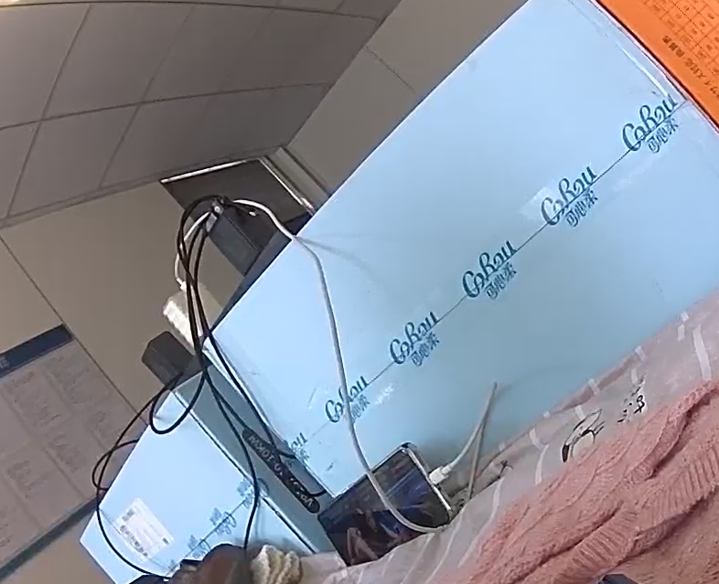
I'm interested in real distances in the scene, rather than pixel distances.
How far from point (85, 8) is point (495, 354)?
238.2 cm

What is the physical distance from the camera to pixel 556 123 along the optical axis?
0.49 meters

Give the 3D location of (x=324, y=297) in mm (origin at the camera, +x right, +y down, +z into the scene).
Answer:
(-30, 4, 582)

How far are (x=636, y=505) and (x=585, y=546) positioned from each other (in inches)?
1.01

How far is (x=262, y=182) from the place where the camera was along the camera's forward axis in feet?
15.05

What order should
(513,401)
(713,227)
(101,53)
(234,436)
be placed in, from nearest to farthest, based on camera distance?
1. (713,227)
2. (513,401)
3. (234,436)
4. (101,53)

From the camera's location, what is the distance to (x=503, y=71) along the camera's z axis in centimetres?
49.8

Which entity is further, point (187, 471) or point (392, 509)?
point (187, 471)

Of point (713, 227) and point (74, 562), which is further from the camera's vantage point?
point (74, 562)

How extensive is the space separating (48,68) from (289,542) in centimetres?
237.2

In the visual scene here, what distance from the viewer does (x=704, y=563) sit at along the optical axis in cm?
17.2

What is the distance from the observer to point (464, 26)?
13.093 feet

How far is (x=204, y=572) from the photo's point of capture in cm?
66.5

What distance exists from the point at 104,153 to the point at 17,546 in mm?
1950

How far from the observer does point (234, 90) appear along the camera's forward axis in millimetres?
3690

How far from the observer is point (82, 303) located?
297.6 centimetres

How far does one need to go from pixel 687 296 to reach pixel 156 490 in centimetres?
62.4

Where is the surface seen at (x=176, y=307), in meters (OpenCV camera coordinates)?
(-0.205, 0.013, 0.751)

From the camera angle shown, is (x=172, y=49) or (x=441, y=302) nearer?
(x=441, y=302)

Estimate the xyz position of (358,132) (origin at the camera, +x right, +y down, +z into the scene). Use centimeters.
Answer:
(-1.3, -108.4, 455.8)

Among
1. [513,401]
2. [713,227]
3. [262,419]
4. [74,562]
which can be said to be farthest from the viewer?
[74,562]

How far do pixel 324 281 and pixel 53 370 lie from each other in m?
2.45

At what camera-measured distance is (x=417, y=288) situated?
21.64 inches
